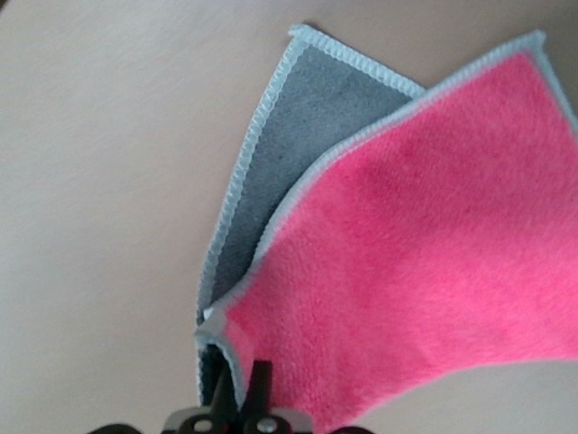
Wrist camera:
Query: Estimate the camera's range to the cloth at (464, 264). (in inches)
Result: about 8.6 inches
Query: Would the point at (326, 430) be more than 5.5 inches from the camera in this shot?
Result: yes
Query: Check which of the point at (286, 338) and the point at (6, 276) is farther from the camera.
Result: the point at (6, 276)
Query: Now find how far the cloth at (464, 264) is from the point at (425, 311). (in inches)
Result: about 1.2 inches
